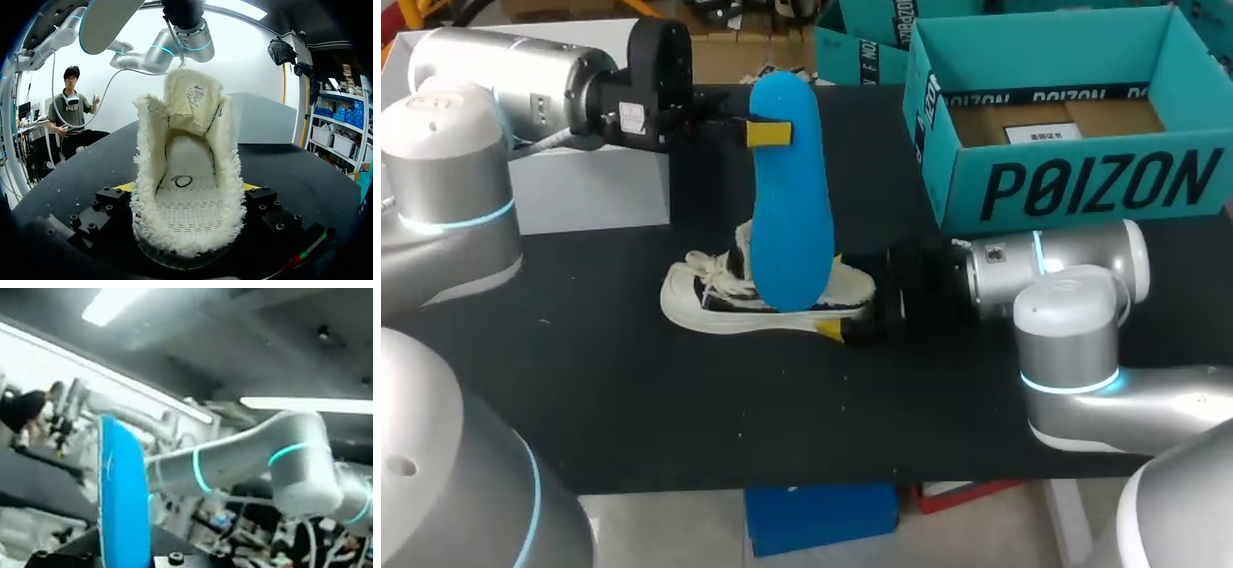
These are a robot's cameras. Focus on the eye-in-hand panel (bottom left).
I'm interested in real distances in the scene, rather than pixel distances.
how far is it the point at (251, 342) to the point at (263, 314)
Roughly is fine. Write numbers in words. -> sixty-four centimetres
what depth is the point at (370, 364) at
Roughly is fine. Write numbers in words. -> three hundred fourteen centimetres
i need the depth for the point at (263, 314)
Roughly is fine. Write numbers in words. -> three hundred three centimetres
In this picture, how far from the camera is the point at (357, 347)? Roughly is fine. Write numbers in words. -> two hundred ninety-six centimetres
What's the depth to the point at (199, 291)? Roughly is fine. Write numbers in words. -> two hundred ninety-three centimetres
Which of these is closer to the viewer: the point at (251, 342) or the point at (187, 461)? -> the point at (187, 461)
